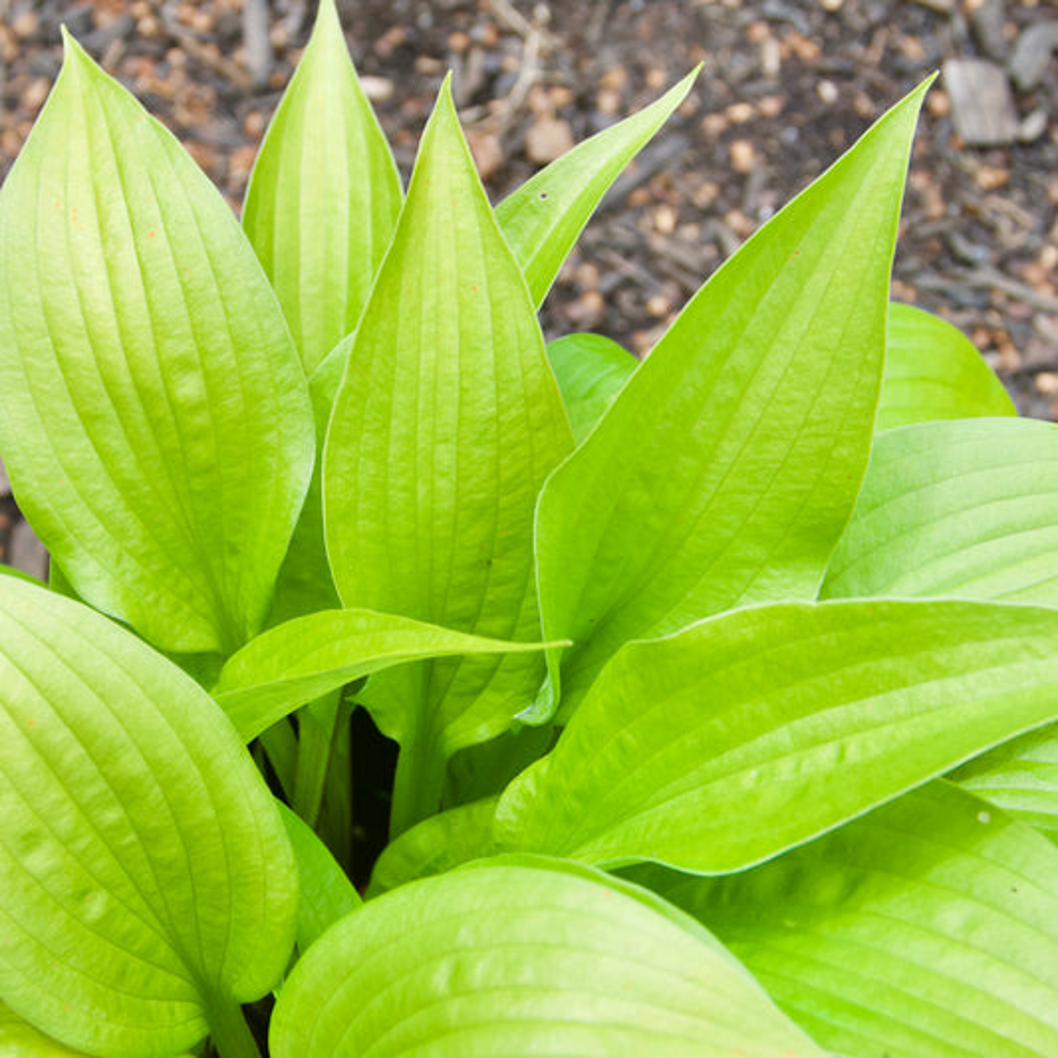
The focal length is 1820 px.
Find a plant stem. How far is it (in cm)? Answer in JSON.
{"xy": [415, 785], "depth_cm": 48.2}
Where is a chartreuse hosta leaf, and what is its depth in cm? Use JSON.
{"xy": [443, 461], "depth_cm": 42.2}
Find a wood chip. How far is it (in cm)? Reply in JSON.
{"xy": [981, 102], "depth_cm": 82.3}
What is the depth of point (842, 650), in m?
0.381
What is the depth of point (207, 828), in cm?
39.1
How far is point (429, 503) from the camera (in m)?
0.426
